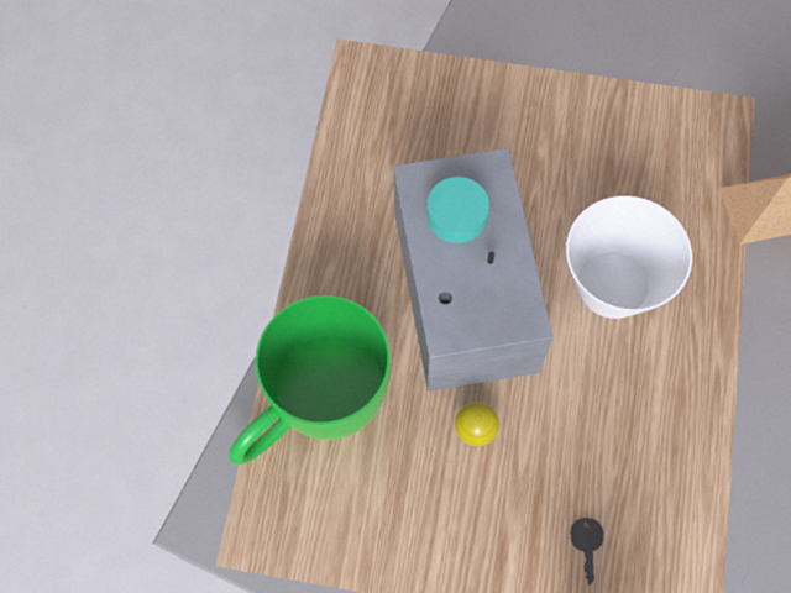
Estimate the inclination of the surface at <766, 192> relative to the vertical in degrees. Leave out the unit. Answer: 0
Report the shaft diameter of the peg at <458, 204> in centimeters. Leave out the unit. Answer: 4.0
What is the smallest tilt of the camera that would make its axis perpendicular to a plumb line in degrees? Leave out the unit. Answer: 69
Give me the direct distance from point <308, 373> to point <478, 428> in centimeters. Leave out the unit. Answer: 12.6
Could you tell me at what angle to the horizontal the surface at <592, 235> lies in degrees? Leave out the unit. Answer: 74
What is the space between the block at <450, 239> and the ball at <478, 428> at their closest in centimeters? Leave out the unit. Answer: 1.7
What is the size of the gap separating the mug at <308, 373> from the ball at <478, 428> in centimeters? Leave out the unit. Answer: 5.0
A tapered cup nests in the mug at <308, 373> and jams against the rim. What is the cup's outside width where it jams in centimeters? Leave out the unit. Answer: 8.3
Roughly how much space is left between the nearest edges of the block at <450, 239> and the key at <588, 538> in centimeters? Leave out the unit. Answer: 10.4
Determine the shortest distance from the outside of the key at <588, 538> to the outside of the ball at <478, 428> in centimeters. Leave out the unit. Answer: 7.6
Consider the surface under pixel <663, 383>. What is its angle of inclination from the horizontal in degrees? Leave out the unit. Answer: 0
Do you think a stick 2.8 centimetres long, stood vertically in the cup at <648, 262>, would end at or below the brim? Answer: Yes
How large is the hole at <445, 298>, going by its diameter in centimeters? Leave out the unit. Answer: 0.9
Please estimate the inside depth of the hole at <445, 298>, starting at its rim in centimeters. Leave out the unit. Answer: 1.4
